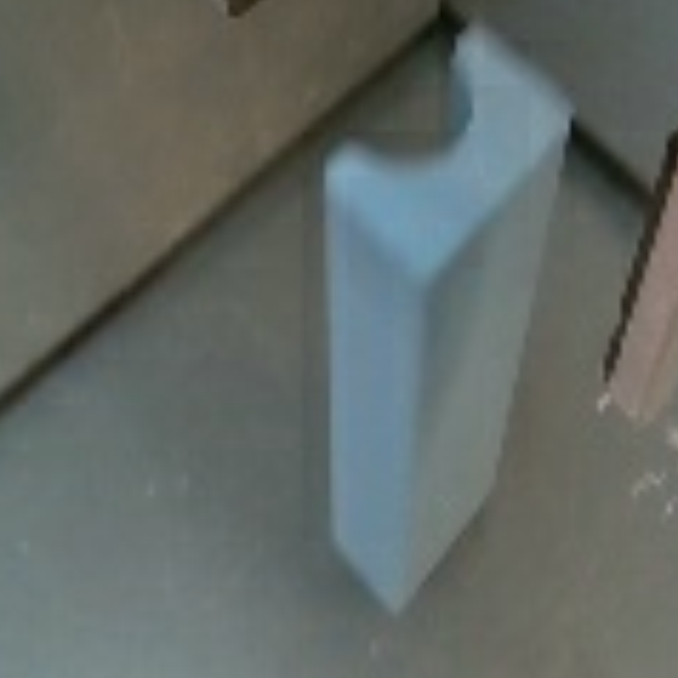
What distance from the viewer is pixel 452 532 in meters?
0.219

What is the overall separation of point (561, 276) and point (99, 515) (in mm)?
139

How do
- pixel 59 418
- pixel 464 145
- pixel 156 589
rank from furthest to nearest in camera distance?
pixel 59 418, pixel 156 589, pixel 464 145

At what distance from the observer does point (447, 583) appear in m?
0.221

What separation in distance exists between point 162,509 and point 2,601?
0.041 m

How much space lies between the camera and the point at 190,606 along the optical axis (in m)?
0.219

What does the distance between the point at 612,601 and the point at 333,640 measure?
0.227 feet

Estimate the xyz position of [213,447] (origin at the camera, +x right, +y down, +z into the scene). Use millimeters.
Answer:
(-33, 21, 238)

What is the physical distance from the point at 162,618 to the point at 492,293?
10.6cm

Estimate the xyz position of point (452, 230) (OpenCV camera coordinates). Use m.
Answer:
(0.018, -0.013, 0.140)

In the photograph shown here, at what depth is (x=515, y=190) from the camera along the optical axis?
14.6 cm

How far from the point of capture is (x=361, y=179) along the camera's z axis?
143 millimetres

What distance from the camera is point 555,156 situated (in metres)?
0.153

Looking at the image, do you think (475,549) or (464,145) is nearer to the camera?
(464,145)

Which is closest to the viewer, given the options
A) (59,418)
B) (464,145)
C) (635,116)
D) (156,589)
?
(464,145)

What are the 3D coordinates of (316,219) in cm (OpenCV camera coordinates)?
(-0.7, -2.7, 27.2)

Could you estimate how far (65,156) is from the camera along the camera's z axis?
0.241m

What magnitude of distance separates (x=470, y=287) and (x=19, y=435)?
0.462 ft

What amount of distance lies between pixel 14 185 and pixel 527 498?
14.7 cm

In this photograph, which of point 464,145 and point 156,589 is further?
point 156,589

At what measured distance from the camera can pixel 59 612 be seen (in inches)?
8.58

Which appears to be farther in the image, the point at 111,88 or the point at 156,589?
the point at 111,88

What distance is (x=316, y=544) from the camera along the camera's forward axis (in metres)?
0.226
